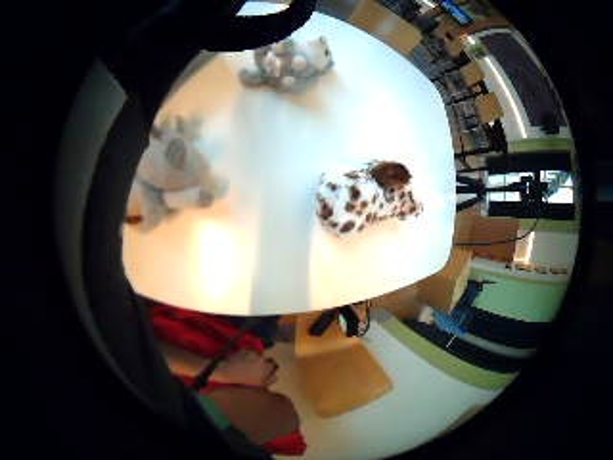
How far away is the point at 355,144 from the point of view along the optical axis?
0.21m

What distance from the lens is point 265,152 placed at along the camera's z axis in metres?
0.18

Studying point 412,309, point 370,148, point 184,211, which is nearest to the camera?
point 184,211

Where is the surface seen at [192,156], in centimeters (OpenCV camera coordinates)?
(-16.2, -8.9, 15.0)

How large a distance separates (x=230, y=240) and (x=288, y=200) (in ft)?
0.32

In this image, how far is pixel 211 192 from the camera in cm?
16.4

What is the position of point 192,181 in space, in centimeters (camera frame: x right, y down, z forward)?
(-15.9, -5.4, 15.4)

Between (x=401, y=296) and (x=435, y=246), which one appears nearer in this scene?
(x=435, y=246)

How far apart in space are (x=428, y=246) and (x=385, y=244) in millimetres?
152

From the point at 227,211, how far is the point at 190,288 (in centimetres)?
13.8

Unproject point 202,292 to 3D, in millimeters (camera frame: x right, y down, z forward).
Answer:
(-167, 109, 171)

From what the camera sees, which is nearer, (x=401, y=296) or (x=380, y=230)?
(x=380, y=230)

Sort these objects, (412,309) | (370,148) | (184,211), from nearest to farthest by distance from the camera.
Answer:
(184,211)
(370,148)
(412,309)

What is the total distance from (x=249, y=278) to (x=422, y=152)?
17.12 inches

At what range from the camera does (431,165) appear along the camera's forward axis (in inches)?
10.90

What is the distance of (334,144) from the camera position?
0.674 ft

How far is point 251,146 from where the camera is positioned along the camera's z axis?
0.570 feet

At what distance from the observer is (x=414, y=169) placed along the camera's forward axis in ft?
0.85

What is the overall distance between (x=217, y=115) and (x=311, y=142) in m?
0.15

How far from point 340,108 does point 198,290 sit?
37.3 centimetres

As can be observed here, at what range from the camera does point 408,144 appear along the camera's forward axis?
25.0 centimetres

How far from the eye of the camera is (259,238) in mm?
189
